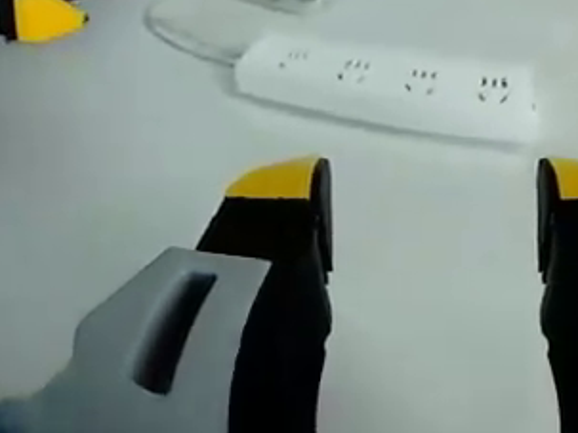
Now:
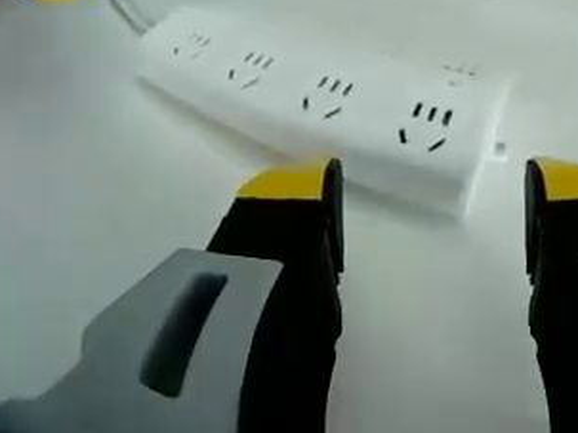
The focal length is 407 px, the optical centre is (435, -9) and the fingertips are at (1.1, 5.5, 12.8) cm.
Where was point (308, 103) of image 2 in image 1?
[408, 88]
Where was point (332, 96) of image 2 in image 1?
[424, 81]
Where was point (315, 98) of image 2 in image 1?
[413, 84]
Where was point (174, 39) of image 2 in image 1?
[272, 62]
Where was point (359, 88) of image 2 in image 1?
[440, 74]
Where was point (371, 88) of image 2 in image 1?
[448, 74]
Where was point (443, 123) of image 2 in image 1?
[503, 86]
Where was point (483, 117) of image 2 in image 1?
[527, 82]
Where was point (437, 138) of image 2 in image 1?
[502, 96]
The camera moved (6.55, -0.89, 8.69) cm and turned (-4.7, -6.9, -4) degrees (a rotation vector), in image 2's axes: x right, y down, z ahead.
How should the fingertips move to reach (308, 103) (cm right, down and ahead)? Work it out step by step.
In image 1: (408, 88)
Lens distortion: small
With the camera's turn undone = (408, 88) rotated by (4.7, 6.9, 4) degrees = (452, 53)
Disparity in x = 452 − 308 = 144 px
Pixels from centre = 452 − 435 = 17 px
Depth = (focal length × move right − pixels from centre × move ahead) ÷ disparity = (407 × 6.55 − 17 × 8.69) ÷ 144 = (2665.85 − 147.73) ÷ 144 = 2518.12 ÷ 144 = 17.5 cm
Right of the camera ≈ -5.8 cm
Down from the camera ≈ 5.2 cm
Offset = (right, down, depth) − fingertips = (-5.8, 5.2, 17.5) − (1.1, 5.5, 12.8) = (-6.9, -0.3, 4.7) cm
Is that point where the fingertips would close? no
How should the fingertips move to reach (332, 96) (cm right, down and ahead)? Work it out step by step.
In image 1: (424, 81)
Lens distortion: small
With the camera's turn undone = (424, 81) rotated by (4.7, 6.9, 4) degrees = (468, 47)
Disparity in x = 468 − 332 = 136 px
Pixels from centre = 468 − 435 = 33 px
Depth = (focal length × move right − pixels from centre × move ahead) ÷ disparity = (407 × 6.55 − 33 × 8.69) ÷ 136 = (2665.85 − 286.77) ÷ 136 = 2379.08 ÷ 136 = 17.5 cm
Right of the camera ≈ -4.6 cm
Down from the camera ≈ 4.7 cm
Offset = (right, down, depth) − fingertips = (-4.6, 4.7, 17.5) − (1.1, 5.5, 12.8) = (-5.7, -0.8, 4.7) cm
Is that point where the fingertips would close? no
